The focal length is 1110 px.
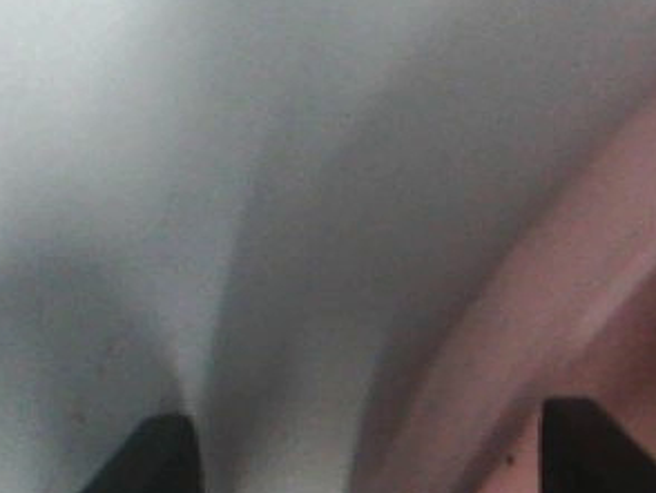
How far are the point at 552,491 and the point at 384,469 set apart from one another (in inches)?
0.98

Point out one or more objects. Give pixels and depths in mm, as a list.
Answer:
- pink plate (648,329): 126 mm

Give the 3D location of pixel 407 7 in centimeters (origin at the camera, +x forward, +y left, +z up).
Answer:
(11.0, -0.8, 2.4)

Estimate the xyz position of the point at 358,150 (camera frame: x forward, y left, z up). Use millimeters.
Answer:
(116, -3, 10)

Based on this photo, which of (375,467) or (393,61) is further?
(375,467)

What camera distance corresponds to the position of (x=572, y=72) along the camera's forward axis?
4.64 inches

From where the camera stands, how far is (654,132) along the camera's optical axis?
4.73 inches

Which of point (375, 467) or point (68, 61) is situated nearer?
point (68, 61)

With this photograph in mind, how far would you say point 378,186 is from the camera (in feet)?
0.389

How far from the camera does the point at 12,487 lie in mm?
125

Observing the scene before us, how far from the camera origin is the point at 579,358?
12.4 centimetres

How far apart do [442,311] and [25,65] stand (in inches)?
2.11

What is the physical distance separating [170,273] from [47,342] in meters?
0.014

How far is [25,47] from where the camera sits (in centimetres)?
10.3

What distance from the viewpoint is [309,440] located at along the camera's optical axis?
0.132 meters

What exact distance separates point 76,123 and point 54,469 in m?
0.041

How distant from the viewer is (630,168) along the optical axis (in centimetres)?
12.0
